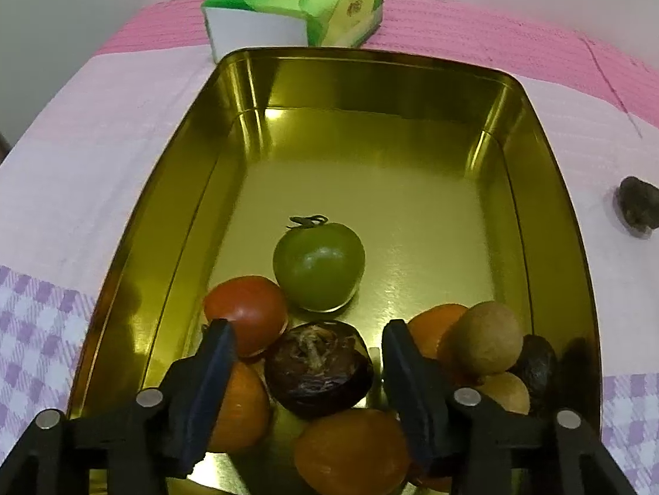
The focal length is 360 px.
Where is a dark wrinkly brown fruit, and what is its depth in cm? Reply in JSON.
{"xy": [318, 367], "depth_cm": 11.4}
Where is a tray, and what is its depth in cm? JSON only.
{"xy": [433, 158], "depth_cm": 20.1}
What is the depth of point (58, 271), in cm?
17.3
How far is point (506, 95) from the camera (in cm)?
17.7
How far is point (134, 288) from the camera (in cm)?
13.0
